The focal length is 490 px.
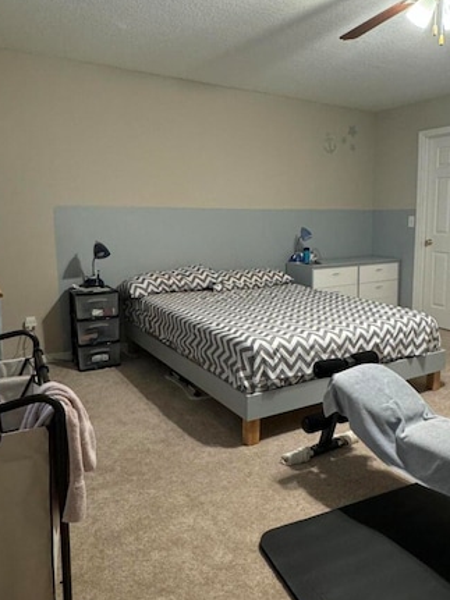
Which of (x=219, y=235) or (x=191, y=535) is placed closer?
(x=191, y=535)

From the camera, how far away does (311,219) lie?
540 cm

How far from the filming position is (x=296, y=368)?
2.70 metres

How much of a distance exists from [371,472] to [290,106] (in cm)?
396

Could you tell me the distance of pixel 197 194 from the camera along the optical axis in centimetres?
472

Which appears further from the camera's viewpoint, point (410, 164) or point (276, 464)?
point (410, 164)

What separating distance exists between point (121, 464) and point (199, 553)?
0.80m

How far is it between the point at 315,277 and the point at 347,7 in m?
2.62

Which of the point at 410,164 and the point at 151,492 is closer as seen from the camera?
the point at 151,492

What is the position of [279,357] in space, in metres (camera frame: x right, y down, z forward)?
(0.31, 0.30, 2.65)

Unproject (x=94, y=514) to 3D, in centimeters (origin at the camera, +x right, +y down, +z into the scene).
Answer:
(-53, 89, 217)

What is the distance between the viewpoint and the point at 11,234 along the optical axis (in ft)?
13.4

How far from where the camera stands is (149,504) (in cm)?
221

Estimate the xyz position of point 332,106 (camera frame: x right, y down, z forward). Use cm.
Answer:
(124, -221, 529)

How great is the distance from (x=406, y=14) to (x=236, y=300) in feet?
7.69

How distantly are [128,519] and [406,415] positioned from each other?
1.23m

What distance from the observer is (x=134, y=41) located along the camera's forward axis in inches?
138

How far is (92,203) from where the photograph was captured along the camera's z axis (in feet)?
14.1

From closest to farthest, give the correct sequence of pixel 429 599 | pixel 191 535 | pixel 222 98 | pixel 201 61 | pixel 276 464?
pixel 429 599 < pixel 191 535 < pixel 276 464 < pixel 201 61 < pixel 222 98

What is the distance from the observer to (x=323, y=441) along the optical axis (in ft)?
8.23

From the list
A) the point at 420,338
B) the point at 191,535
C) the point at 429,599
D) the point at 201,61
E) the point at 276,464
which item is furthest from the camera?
the point at 201,61

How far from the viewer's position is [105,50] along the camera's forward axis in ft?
12.3

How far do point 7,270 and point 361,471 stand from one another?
10.4 ft
